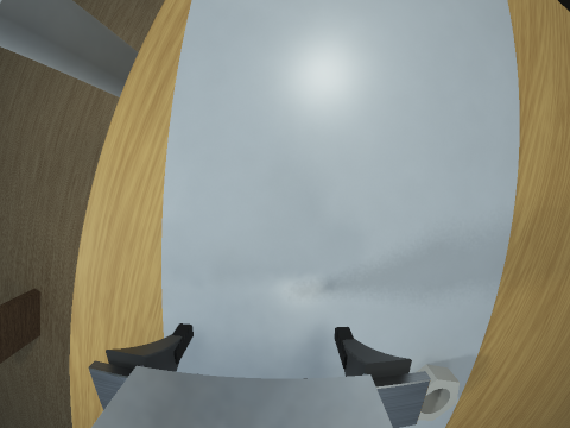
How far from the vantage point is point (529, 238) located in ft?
0.577

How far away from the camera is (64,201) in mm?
1033

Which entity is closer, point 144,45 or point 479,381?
point 144,45

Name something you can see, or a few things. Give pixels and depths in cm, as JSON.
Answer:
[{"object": "nut", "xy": [439, 396], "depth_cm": 17.9}]

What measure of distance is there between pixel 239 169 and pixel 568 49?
1.017ft

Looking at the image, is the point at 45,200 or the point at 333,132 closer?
the point at 333,132

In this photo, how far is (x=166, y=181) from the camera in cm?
17.0

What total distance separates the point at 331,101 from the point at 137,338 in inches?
8.06

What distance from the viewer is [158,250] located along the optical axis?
0.177 m

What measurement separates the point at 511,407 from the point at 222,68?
15.24 inches

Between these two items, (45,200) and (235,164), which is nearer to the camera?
(235,164)

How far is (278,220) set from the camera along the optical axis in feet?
0.566

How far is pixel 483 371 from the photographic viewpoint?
190 mm

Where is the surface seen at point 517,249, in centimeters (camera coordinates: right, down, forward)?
(17.3, 2.6, 17.7)

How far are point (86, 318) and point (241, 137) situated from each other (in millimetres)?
177

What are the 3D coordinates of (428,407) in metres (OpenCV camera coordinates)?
(0.108, 0.145, 0.176)

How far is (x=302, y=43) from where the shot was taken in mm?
160

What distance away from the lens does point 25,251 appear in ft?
3.485
